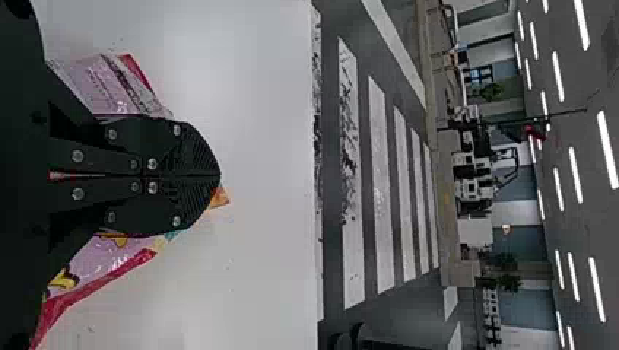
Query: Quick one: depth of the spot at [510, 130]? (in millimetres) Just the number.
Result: 5766
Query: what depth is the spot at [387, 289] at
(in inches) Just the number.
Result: 125.2
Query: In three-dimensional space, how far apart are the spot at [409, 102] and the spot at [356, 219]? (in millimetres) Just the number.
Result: 3088
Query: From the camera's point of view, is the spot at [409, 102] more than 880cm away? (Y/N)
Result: N
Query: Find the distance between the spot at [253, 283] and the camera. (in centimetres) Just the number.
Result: 43.8
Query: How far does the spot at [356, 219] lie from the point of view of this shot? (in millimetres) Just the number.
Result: 2705
